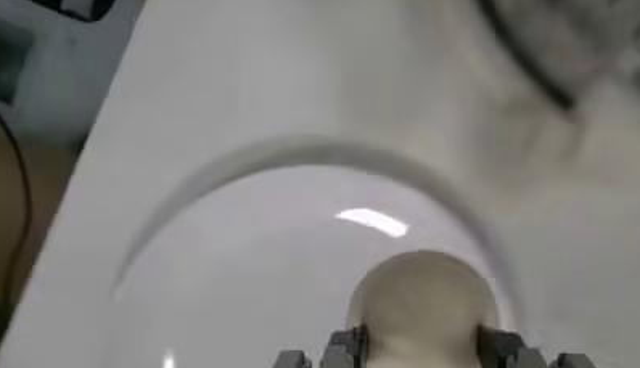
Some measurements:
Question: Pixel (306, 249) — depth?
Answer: approx. 40.6 centimetres

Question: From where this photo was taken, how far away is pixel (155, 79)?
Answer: approx. 41.4 centimetres

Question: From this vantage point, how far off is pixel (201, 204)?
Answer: approx. 38.6 centimetres

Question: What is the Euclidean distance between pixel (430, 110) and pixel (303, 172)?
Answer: approx. 11.9 centimetres

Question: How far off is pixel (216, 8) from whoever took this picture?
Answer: approx. 41.9 centimetres

